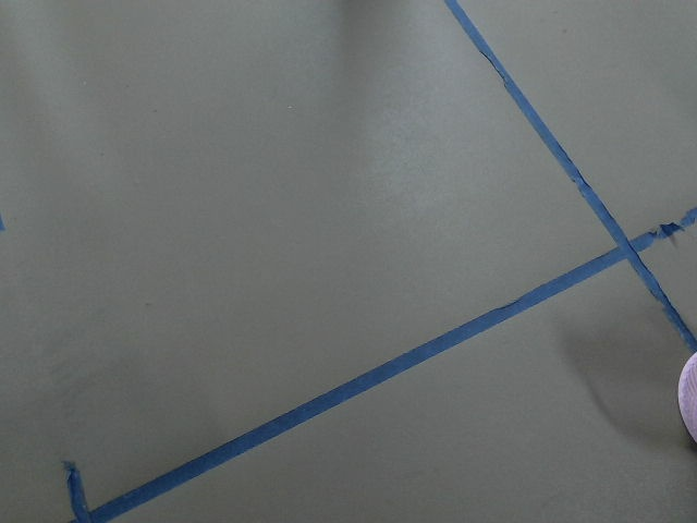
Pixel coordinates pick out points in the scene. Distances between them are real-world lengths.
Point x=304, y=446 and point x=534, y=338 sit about 16.9 cm from each other.
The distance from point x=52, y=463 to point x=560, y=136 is 42.2 cm.
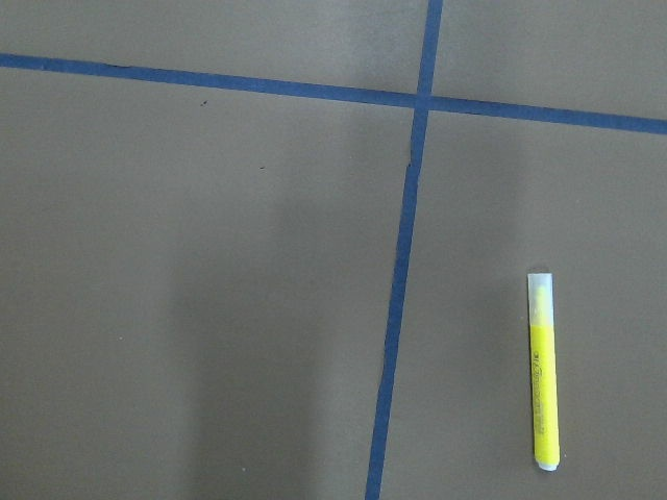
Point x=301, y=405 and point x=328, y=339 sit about 5.2 cm from each other.
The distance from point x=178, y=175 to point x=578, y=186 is 28.9 cm.
